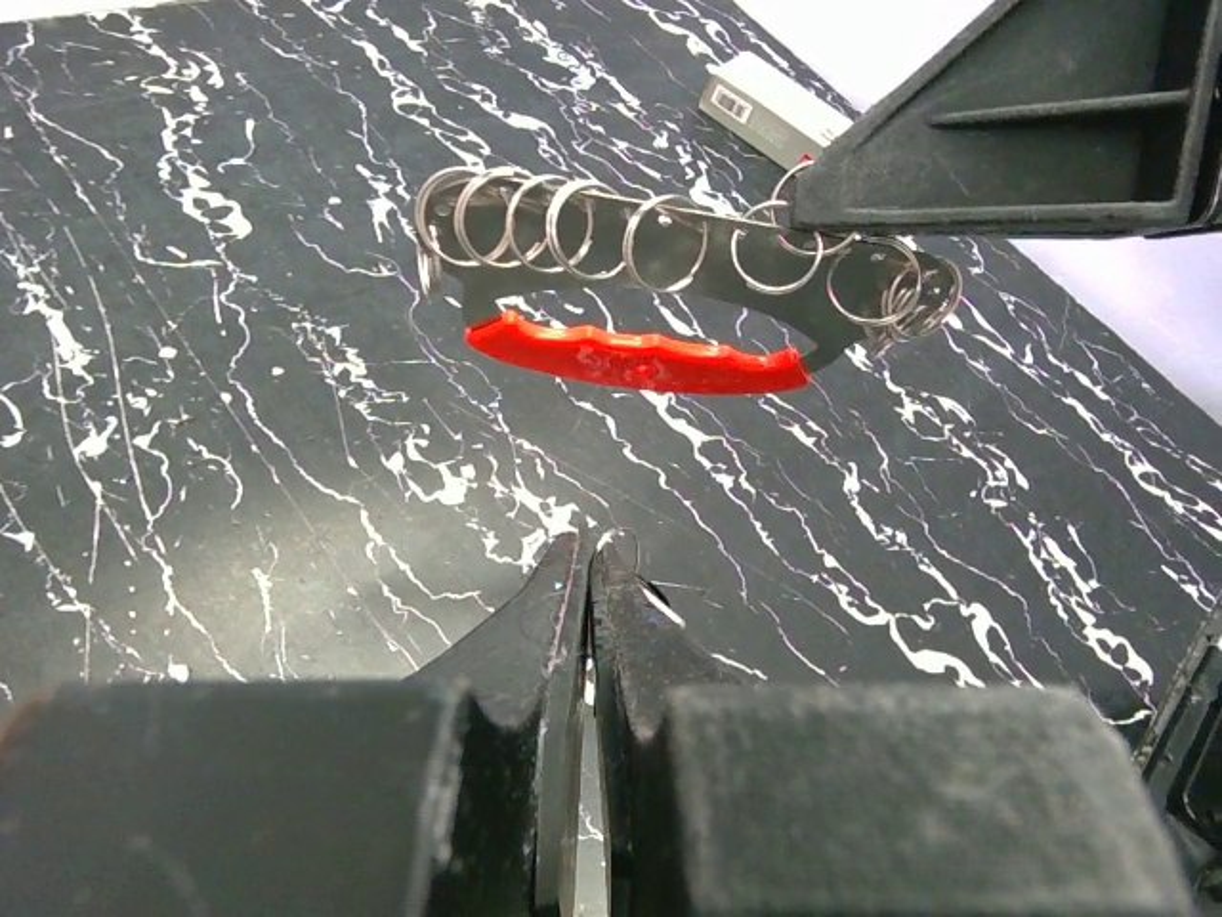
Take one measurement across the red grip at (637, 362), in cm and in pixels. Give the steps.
Physical size ~ 1.9 cm
Edges: (634, 389), (641, 334)
Size in pixels = sqrt((641 - 634)**2 + (389 - 334)**2) = 55 px
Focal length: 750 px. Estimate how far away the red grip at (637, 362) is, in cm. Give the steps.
Distance = focal length * physical size / size in pixels = 750 * 1.9 / 55 = 25.9 cm
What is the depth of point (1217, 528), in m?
0.50
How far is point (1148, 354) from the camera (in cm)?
59.4
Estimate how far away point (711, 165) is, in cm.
55.0
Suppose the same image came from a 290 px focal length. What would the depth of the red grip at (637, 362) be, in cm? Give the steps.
Distance = focal length * physical size / size in pixels = 290 * 1.9 / 55 = 10.0 cm
